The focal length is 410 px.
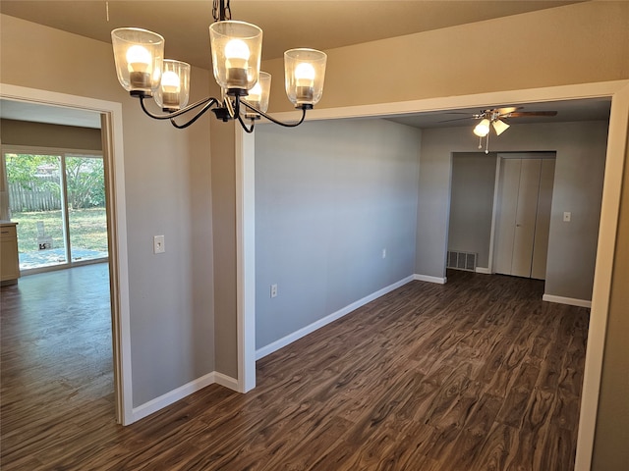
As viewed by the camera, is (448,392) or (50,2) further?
(448,392)

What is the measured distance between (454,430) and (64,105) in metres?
3.18

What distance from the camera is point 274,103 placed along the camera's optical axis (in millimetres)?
2748

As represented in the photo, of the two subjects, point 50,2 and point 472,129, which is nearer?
point 50,2

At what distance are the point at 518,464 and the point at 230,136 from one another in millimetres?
2836

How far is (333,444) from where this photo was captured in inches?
103

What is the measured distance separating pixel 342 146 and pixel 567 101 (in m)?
2.92

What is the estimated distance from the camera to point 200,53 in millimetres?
2574

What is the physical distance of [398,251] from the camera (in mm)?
6168

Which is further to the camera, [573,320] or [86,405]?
[573,320]

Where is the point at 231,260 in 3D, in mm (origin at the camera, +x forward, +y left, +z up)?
(3105, 632, -191)

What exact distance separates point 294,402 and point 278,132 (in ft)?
7.47

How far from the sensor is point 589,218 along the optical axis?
17.3ft

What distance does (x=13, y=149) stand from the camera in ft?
21.9

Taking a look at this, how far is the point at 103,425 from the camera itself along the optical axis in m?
2.78

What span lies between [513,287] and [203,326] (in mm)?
4950

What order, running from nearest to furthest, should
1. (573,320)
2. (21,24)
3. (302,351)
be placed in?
(21,24), (302,351), (573,320)

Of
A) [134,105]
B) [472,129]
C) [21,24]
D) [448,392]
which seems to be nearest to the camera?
[21,24]

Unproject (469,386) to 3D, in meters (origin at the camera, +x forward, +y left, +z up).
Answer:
(3.37, -1.28, -1.24)

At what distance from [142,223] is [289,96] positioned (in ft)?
5.55

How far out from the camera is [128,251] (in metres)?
2.65

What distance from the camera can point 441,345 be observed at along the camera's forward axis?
4.16 metres

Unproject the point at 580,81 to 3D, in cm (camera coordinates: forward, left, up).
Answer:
(182, -119, 69)
